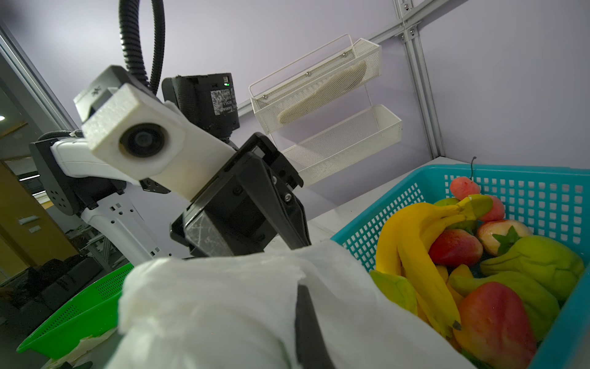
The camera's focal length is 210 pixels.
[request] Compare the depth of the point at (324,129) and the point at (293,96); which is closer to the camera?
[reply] The point at (293,96).
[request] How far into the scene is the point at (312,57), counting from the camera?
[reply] About 604 mm.
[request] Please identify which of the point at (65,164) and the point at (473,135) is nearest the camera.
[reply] The point at (65,164).
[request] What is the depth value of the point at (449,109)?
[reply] About 587 mm.
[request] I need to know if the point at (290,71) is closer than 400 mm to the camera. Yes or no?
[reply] No.
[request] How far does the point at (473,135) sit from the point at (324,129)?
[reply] About 391 mm.
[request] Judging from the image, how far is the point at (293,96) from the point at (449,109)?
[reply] About 456 mm.
